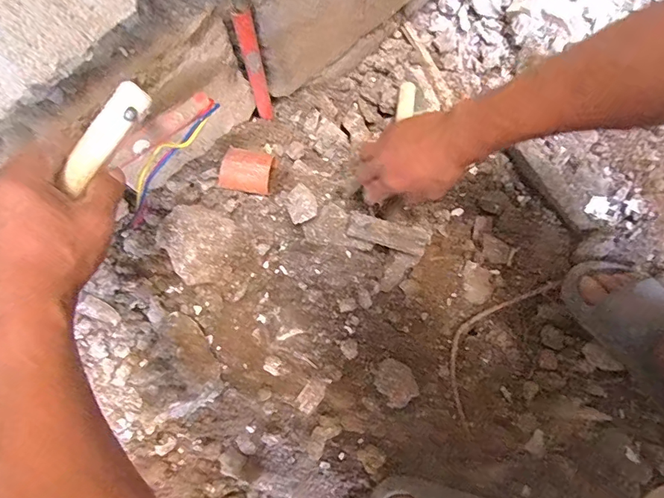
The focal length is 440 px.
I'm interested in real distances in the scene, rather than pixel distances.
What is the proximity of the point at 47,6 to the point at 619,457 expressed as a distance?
0.78 meters

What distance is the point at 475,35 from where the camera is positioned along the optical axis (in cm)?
75.9

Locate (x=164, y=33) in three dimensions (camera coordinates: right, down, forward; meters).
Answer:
(-0.167, -0.215, 0.438)

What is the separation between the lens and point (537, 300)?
65.2cm

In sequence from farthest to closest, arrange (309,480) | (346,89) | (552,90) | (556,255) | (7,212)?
1. (346,89)
2. (556,255)
3. (309,480)
4. (552,90)
5. (7,212)

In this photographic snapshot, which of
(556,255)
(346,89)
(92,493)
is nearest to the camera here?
(92,493)

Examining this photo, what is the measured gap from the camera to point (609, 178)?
0.67 meters

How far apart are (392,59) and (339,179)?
0.24 m

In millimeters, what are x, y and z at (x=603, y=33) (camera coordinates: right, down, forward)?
(201, -159, 326)

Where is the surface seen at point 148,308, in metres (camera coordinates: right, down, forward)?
(-0.243, 0.079, 0.584)

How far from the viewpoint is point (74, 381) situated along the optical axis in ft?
0.86

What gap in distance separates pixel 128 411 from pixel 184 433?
79 mm

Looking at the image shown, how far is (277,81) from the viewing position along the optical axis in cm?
62.2

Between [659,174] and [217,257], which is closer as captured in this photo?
[217,257]

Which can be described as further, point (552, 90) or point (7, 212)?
point (552, 90)

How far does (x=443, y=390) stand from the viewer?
1.990 feet

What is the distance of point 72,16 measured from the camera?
338 mm

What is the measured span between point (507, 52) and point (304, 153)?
0.40 m

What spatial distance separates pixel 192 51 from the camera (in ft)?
1.52

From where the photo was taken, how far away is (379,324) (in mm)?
615

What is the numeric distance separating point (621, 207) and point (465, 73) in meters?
0.33

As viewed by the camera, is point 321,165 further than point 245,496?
Yes

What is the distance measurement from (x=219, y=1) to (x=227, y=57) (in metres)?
0.06
